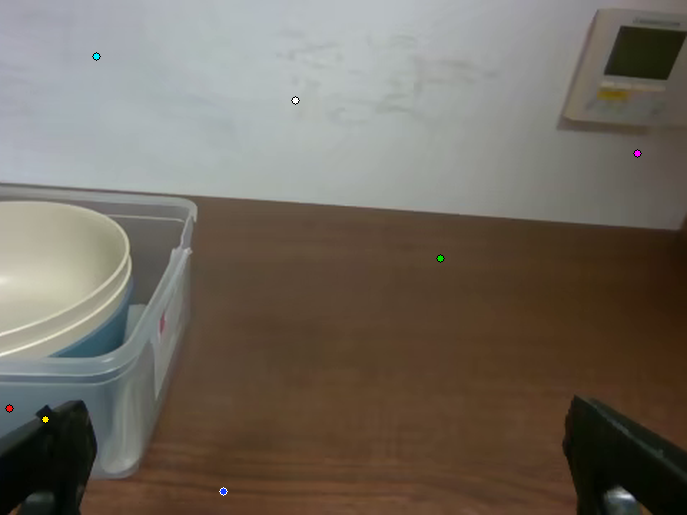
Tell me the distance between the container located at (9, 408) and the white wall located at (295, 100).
45.6 cm.

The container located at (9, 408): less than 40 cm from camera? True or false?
True.

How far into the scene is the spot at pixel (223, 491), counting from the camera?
26.0 cm.

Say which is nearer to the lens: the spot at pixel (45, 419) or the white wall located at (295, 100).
The spot at pixel (45, 419).

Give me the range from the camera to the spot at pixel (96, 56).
52.2 cm.

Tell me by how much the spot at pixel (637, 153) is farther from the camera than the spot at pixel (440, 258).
9.3 cm.

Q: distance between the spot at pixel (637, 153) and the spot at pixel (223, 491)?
65.1 cm.

